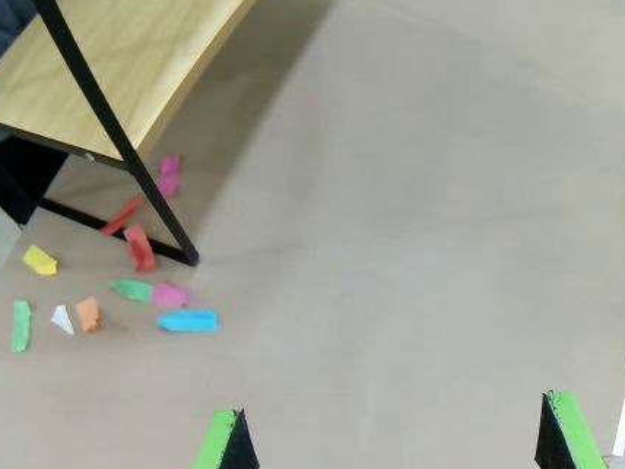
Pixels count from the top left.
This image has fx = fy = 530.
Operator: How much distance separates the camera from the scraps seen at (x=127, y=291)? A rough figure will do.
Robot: Maybe 46 centimetres.
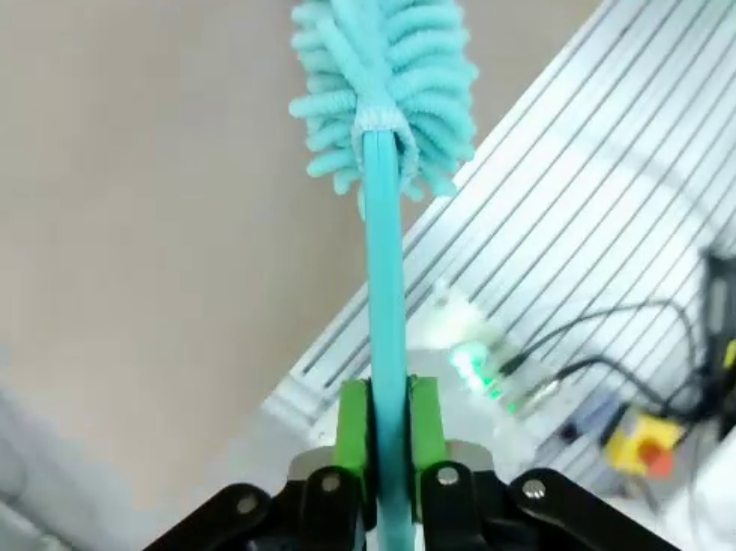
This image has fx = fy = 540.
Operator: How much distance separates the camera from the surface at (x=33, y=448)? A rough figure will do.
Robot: Maybe 143 centimetres.
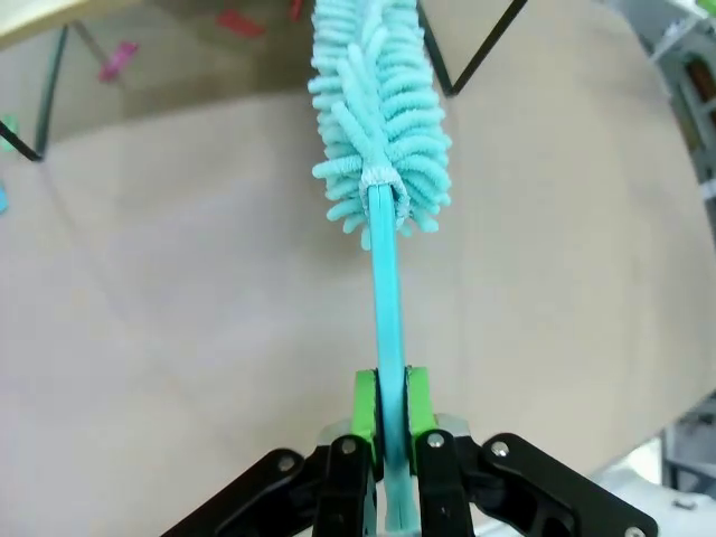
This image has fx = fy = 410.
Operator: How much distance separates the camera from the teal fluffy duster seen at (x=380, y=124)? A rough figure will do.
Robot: Maybe 15 centimetres.
